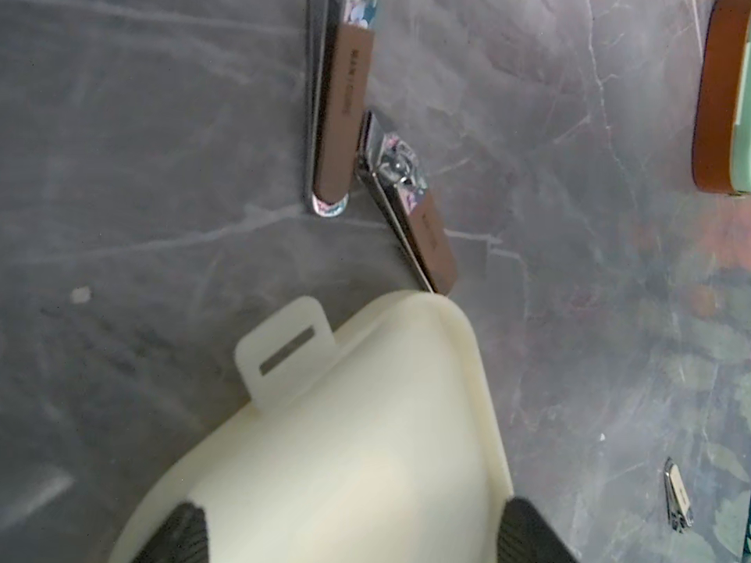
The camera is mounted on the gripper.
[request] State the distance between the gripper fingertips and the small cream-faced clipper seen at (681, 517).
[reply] approx 36.3 centimetres
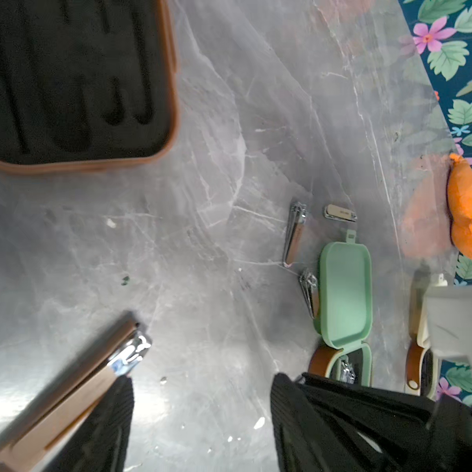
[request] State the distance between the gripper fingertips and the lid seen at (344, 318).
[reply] approx 27.9 centimetres
